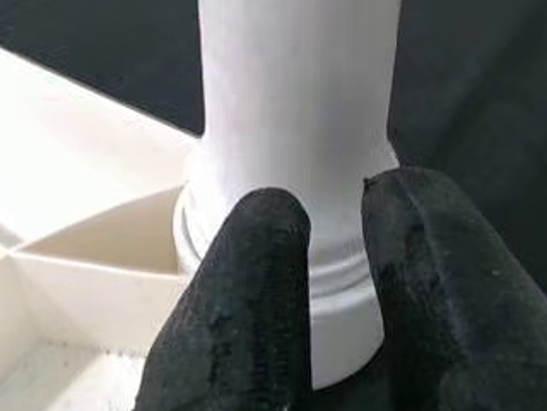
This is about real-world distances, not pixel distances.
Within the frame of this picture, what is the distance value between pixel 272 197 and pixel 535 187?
0.187m

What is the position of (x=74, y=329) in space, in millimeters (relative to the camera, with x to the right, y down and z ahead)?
(-56, 35, 204)

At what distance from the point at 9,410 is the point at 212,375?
0.491 ft

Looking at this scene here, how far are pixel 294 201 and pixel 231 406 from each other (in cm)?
4.2

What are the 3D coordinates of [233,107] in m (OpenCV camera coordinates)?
(-0.009, -0.022, 0.153)

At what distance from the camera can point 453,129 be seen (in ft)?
0.913

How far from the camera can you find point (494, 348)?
0.062m

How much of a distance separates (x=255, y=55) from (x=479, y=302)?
3.52 inches

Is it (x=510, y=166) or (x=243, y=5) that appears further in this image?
(x=510, y=166)

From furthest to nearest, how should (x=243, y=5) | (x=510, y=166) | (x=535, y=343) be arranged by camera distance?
1. (x=510, y=166)
2. (x=243, y=5)
3. (x=535, y=343)

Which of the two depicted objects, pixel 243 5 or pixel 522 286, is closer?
pixel 522 286

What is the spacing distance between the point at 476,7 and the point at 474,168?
0.125 m

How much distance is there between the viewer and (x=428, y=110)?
287 mm

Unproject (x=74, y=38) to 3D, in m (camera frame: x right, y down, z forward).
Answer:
(-0.096, -0.081, 0.332)

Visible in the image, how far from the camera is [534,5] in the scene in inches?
13.72

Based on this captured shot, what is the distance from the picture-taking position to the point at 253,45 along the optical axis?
0.463 ft

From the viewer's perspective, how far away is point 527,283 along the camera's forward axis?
0.236 feet

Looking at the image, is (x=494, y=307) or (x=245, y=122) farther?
(x=245, y=122)

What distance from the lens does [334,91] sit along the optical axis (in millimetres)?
147

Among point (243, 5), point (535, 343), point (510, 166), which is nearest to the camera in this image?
point (535, 343)

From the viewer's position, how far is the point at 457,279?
69mm

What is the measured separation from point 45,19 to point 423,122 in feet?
0.645

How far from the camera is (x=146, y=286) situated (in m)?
0.192
